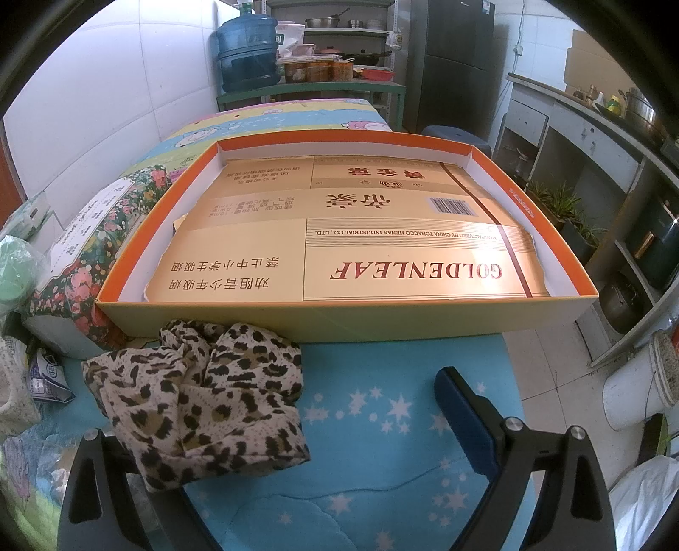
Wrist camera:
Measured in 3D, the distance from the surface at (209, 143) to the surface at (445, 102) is 2.121 meters.
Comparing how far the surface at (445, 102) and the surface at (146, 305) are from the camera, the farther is the surface at (445, 102).
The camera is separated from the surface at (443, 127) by 0.948 meters.
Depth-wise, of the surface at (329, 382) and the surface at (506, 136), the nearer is the surface at (329, 382).
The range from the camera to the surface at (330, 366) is 0.126 meters.
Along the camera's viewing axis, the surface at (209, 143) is 0.338 meters out.
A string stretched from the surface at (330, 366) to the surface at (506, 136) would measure 1.578 meters.
